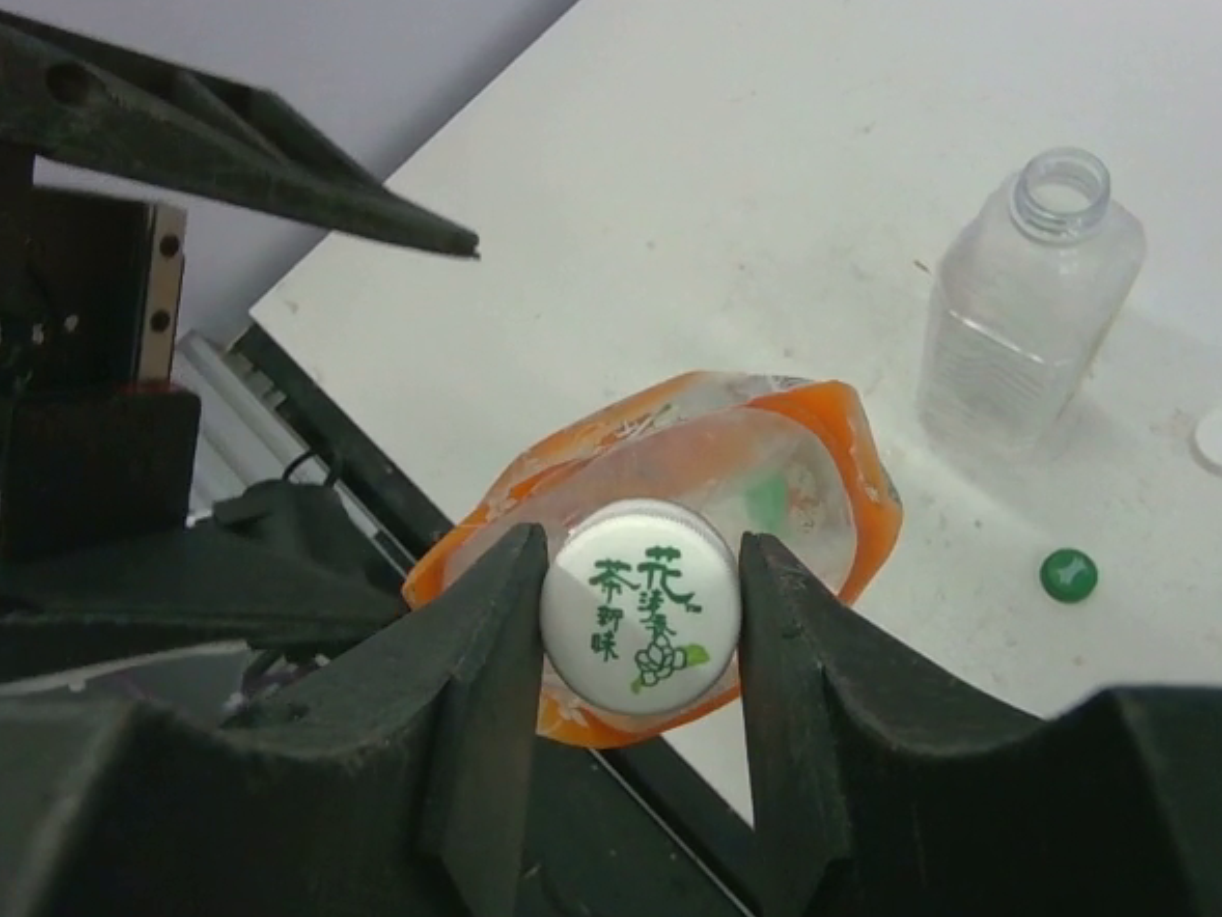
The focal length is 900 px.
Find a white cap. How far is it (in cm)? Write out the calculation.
Pixel: (642, 615)
Edges: (640, 498), (640, 714)
Apparent size = 714 − 498 = 216 px
True size ≈ 3.1 cm
Distance from the camera = focal length × true size / apparent size = 900 × 3.1 / 216 = 12.9 cm
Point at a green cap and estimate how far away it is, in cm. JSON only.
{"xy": [1069, 569], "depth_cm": 51.6}
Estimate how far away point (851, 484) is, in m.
0.185
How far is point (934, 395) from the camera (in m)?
0.535
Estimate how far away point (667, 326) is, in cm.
64.1
